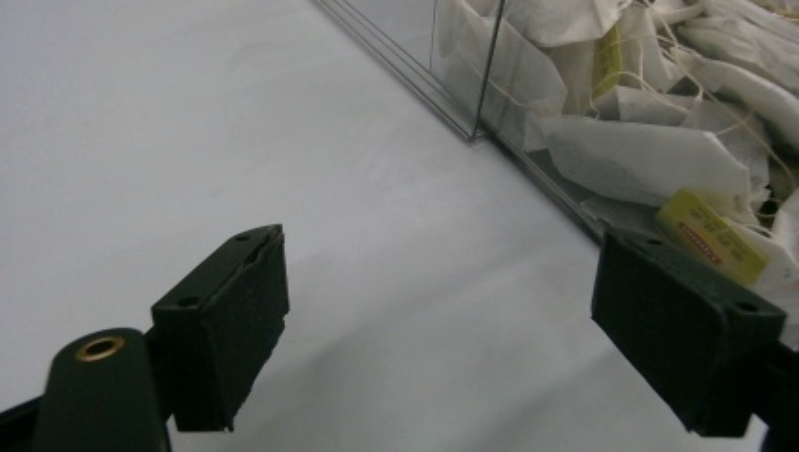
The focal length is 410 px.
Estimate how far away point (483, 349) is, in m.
0.12
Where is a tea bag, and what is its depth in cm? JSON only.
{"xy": [558, 23], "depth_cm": 12.2}
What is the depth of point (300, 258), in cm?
13.4
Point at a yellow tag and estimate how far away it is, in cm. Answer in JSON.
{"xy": [694, 226], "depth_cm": 11.0}
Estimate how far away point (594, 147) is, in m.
0.12
